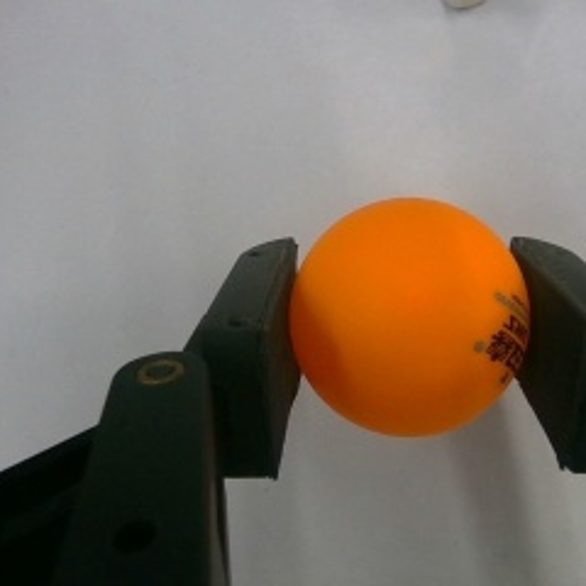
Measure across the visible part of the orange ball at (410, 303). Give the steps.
Real span ≈ 4.2 cm
Endpoints: (410, 198), (410, 435)
Span in the image = 435 - 198 = 237 px
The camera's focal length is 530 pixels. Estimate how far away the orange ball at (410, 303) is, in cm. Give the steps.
Depth = focal length * real span / span in the image = 530 * 4.2 / 237 = 9.4 cm
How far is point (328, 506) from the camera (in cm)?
13.1
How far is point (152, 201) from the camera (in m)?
0.15
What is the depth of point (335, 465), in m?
0.13
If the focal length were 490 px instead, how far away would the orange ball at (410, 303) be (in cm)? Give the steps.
Depth = focal length * real span / span in the image = 490 * 4.2 / 237 = 8.7 cm
